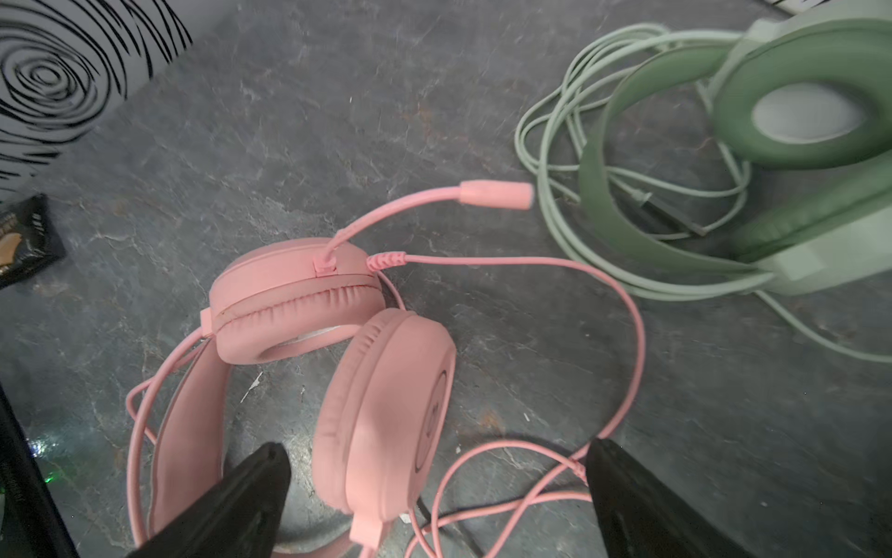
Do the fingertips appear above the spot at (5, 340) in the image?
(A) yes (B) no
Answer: (B) no
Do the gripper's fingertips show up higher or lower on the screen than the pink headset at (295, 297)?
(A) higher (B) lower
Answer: (B) lower
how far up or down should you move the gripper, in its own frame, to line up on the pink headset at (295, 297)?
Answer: Up by 0.006 m
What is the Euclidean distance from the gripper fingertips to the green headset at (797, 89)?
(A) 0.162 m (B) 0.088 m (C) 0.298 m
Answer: (C) 0.298 m
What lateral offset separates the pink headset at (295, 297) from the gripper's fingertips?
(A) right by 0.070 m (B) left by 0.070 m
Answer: (B) left by 0.070 m
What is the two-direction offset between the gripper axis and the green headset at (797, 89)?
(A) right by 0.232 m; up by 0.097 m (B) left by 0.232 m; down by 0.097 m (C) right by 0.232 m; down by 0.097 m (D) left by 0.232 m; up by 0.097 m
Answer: (A) right by 0.232 m; up by 0.097 m
